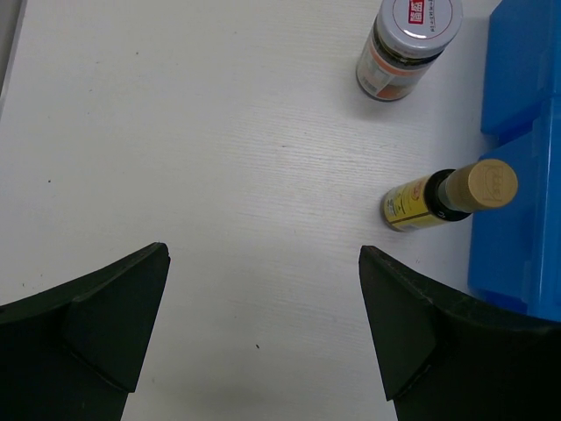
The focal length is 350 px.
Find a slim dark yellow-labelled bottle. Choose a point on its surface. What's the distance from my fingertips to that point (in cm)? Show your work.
Where the fingertips would meet: at (261, 252), depth ~ 14.9 cm
Slim dark yellow-labelled bottle: at (441, 197), depth ~ 22.2 cm
Ahead = object depth - fingertip depth = 22.2 - 14.9 = 7.3 cm
Right of the fingertips ~ 11.4 cm
Down from the fingertips ~ -2.7 cm
Total distance = sqrt(ahead**2 + right**2 + down**2) = sqrt(7.3**2 + 11.4**2 + (-2.7)**2) = 13.8 cm
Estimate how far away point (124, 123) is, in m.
0.359
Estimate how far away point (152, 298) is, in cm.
13.3
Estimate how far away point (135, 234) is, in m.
0.349
